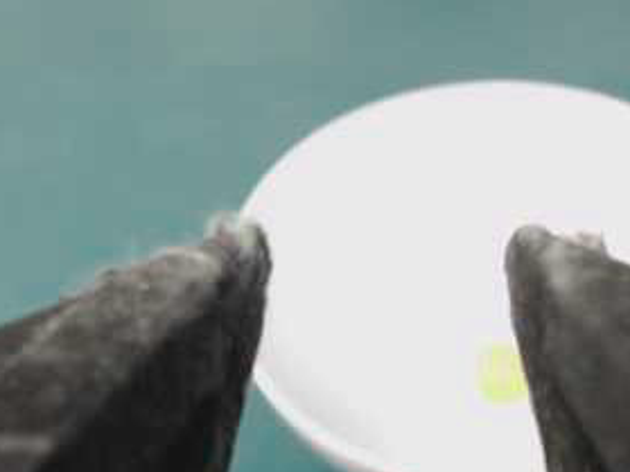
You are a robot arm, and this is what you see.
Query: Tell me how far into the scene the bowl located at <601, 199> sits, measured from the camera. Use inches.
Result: around 17.9 in
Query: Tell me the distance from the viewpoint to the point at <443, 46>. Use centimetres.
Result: around 57.6 cm
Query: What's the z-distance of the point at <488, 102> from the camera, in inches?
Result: around 17.9 in
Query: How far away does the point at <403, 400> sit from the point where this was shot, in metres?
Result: around 0.431 m
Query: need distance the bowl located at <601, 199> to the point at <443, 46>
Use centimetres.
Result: around 14.3 cm
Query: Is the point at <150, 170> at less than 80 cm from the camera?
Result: yes
